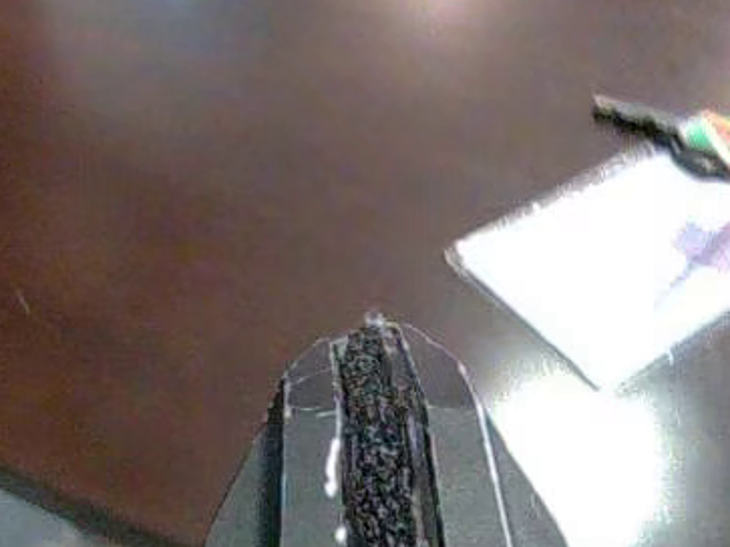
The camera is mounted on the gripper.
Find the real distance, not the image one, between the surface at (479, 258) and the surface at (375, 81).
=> Somewhere around 97 mm.
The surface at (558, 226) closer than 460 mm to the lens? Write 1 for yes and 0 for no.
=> 1
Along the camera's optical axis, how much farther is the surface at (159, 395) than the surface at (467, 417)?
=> 116 mm.
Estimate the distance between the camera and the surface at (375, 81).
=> I'd estimate 298 mm.
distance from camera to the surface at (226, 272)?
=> Around 229 mm.
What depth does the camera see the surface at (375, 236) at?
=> Roughly 239 mm.
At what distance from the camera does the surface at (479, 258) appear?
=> 232 mm.
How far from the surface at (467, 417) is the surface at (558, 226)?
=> That's roughly 166 mm.
